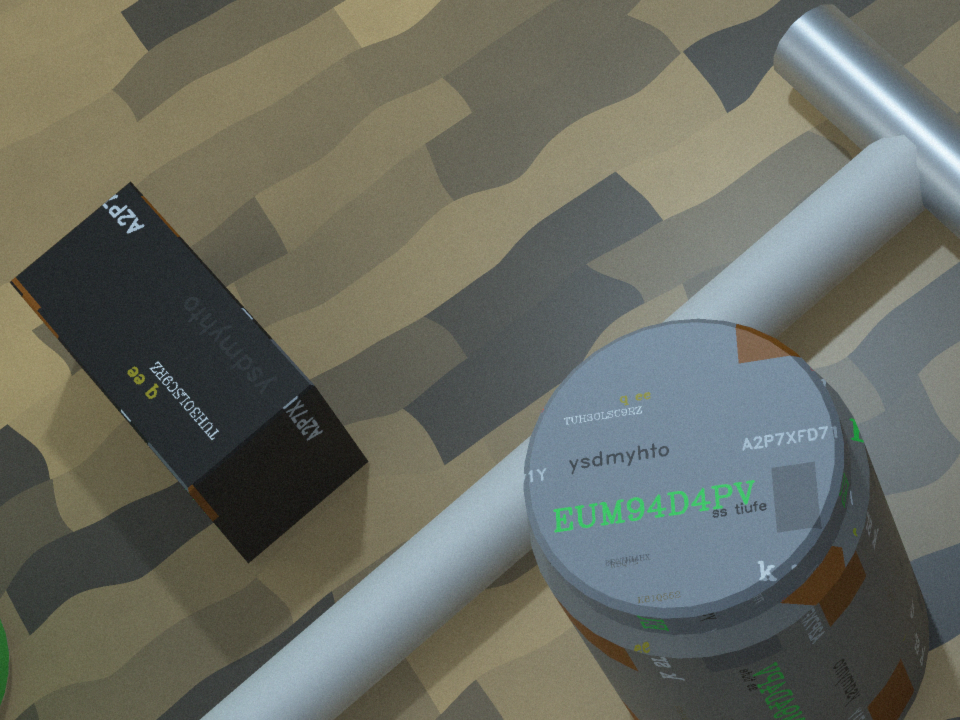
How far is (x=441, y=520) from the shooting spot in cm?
94.7

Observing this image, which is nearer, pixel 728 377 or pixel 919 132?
pixel 728 377

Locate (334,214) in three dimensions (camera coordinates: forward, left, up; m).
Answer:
(1.030, 0.045, 0.045)

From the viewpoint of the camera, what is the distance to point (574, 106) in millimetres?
1025

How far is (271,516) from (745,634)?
20.8cm

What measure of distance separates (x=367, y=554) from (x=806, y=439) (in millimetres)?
205

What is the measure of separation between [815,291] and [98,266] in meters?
0.211

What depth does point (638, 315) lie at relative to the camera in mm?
987

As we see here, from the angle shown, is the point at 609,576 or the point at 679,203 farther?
the point at 679,203

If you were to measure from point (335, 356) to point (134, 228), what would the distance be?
75mm

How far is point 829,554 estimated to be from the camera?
2.663ft

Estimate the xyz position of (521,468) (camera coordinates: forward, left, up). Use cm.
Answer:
(94.6, -1.2, -3.1)

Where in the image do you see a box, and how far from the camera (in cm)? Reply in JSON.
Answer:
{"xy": [191, 371], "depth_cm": 95.4}

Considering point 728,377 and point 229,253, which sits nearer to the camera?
point 728,377

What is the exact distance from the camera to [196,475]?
93.8 cm

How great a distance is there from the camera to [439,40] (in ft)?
3.440

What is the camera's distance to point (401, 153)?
1.034 metres

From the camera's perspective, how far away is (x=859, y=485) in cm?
82.0
